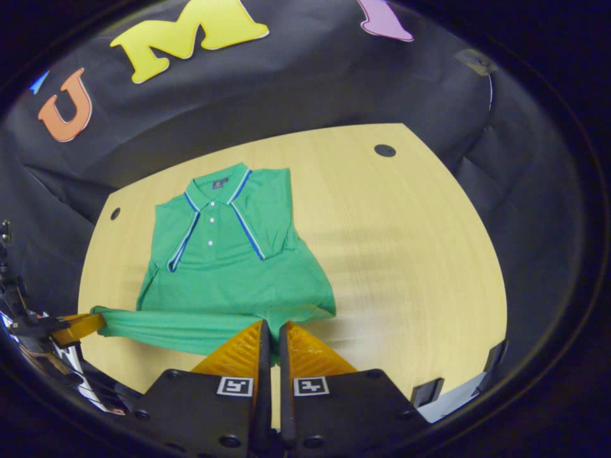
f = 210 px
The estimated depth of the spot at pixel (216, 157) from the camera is 52.4 cm.
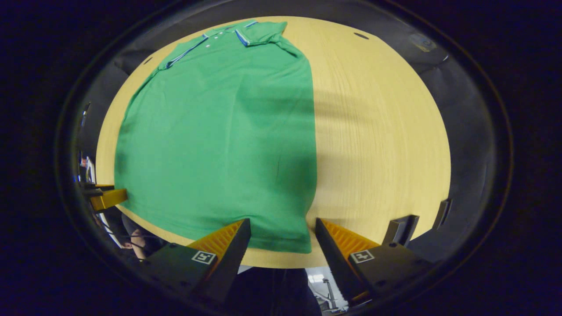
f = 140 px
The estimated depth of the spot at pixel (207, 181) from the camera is 14.0 cm.
